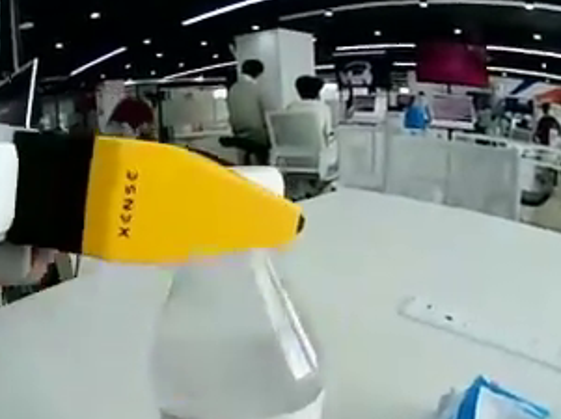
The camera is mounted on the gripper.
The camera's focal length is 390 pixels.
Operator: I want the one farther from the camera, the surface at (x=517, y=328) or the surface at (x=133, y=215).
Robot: That would be the surface at (x=517, y=328).
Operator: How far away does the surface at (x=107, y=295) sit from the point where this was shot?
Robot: About 0.52 meters from the camera.
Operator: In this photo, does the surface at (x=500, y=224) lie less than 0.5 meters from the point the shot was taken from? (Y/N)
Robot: N
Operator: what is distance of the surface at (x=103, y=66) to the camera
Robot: The depth is 5.34 meters.
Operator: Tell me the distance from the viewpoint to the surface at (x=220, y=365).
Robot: 0.10 meters, roughly.
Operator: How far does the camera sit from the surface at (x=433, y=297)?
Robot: Estimated at 0.51 meters.
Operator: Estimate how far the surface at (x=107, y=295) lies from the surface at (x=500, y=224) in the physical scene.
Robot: ~0.87 meters
